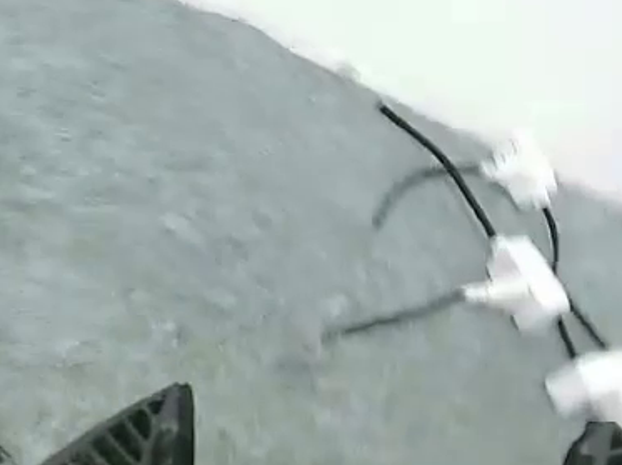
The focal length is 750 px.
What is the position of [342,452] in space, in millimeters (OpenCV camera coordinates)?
(13, 92, 314)

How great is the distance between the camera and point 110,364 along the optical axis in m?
0.285

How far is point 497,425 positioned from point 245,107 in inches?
8.29

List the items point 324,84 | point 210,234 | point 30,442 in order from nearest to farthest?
point 30,442
point 210,234
point 324,84

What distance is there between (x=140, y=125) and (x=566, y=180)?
363 millimetres

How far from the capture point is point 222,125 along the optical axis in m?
0.397

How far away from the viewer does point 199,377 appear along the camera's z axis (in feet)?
0.990

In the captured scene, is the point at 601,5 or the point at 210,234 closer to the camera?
the point at 210,234

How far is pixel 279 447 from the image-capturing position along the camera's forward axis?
301mm

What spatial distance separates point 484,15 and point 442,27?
0.091 ft

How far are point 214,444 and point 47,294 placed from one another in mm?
88

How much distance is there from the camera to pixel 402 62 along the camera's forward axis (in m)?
0.553

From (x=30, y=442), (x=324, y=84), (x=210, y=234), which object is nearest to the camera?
(x=30, y=442)

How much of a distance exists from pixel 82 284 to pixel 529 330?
0.806 ft

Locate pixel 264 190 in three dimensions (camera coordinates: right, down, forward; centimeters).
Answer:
(-2.4, -2.1, 38.2)

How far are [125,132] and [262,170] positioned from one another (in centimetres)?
7.3

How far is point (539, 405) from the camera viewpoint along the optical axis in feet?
1.265

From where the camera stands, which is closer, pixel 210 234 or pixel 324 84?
pixel 210 234

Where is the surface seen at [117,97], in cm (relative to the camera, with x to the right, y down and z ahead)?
(-9.7, -6.8, 37.4)

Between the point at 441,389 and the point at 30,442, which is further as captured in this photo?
the point at 441,389

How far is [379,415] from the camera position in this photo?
1.098 feet

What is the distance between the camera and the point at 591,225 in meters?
0.575

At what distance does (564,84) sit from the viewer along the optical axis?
565mm
